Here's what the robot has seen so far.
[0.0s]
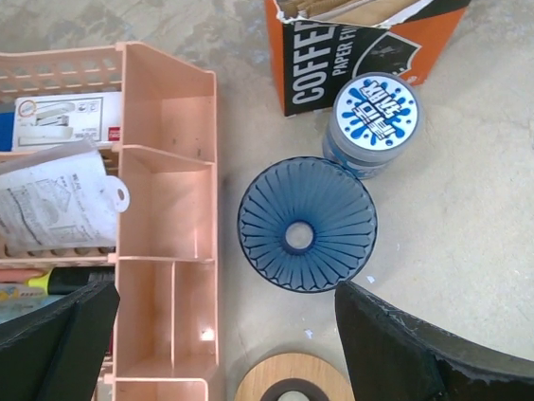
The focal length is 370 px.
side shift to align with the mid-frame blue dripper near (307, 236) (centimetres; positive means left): -6.7
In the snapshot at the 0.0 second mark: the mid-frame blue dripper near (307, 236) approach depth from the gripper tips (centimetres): 13.4
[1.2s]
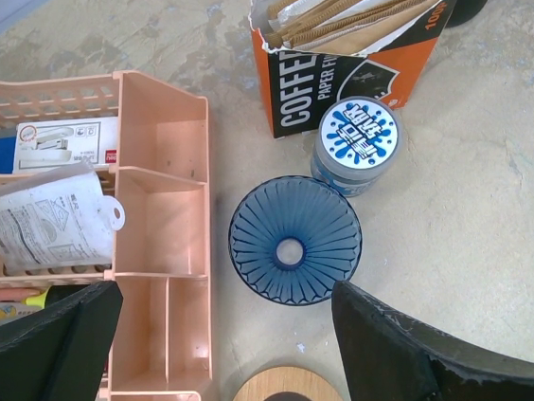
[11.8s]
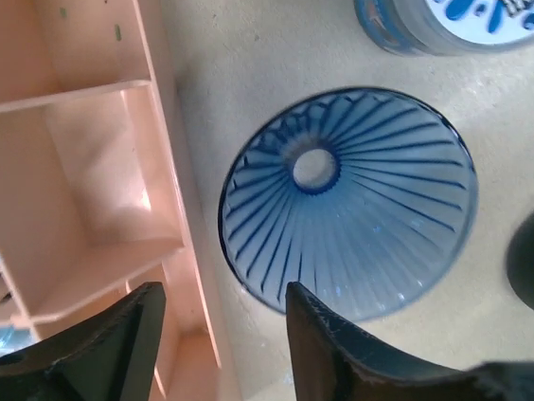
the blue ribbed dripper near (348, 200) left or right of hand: right
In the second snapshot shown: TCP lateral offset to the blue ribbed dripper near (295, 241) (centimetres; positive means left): -5.9
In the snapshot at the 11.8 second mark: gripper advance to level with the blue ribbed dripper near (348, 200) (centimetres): 6.1
